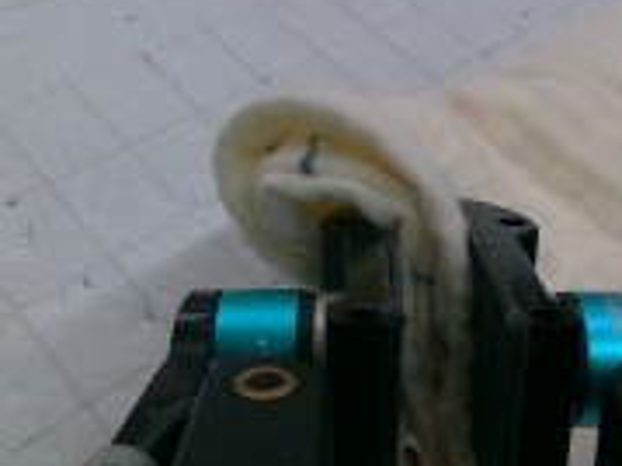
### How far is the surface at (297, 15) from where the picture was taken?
Measured from the camera, the surface at (297, 15) is 206 millimeters away.

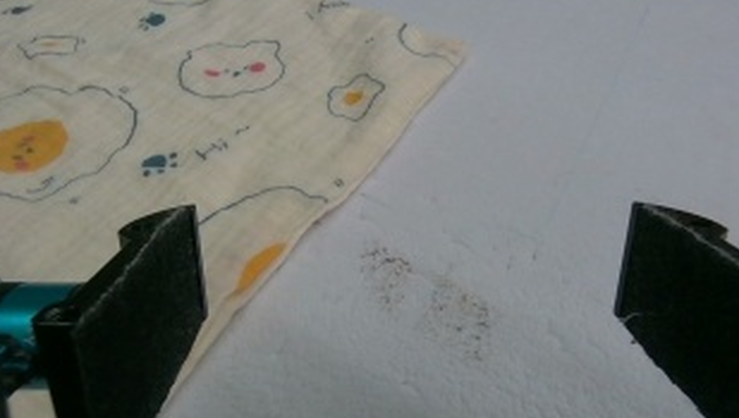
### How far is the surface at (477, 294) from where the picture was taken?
Measured from the camera, the surface at (477, 294) is 169 millimeters away.

